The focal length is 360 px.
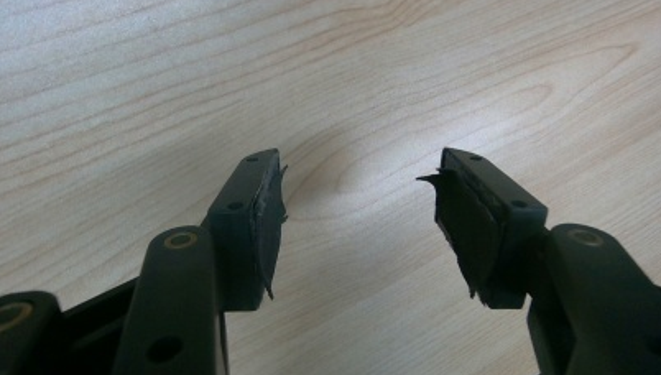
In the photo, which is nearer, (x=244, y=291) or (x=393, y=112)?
(x=244, y=291)

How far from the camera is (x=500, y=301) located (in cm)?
8.2

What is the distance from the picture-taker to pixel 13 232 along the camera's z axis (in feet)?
0.381

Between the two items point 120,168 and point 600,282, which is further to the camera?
point 120,168

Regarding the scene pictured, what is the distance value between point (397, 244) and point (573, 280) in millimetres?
88

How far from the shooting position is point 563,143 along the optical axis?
158 mm

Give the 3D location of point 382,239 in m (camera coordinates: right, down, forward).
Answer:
(0.021, 0.021, 0.145)

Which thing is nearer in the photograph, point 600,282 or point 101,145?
point 600,282

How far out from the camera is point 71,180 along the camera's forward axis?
118 millimetres

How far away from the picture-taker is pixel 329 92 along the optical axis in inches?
5.21

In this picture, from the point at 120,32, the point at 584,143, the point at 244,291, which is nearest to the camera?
the point at 244,291

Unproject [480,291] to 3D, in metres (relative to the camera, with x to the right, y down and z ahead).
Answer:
(0.035, 0.025, 0.083)

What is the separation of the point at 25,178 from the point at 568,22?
0.704 feet

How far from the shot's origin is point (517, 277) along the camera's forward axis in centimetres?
7.9

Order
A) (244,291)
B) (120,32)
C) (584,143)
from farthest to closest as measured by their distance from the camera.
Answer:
(584,143) > (120,32) > (244,291)

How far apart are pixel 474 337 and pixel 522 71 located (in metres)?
0.120

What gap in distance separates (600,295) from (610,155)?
14.3 centimetres

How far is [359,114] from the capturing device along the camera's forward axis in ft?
0.446

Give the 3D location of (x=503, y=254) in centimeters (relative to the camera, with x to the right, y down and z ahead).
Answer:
(3.8, 1.4, 7.7)

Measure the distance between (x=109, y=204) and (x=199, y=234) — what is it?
66 millimetres

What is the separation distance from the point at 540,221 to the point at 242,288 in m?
0.066

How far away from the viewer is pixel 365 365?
0.496ft

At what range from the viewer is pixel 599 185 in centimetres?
16.6
